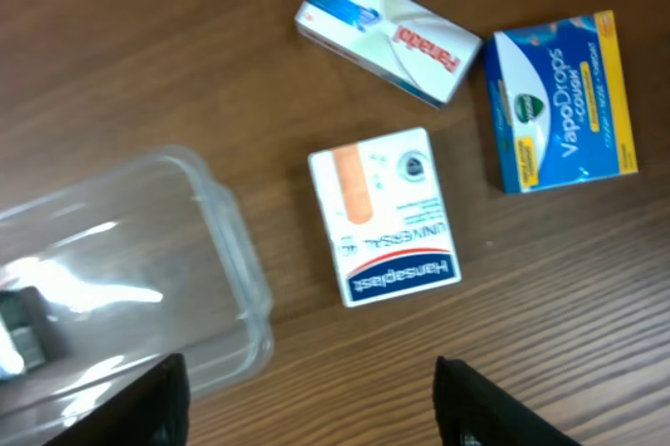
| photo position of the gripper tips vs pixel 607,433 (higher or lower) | higher |
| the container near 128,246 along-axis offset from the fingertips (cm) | 21 |
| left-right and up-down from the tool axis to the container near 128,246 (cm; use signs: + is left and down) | 15, 8 |
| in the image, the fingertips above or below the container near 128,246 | below |
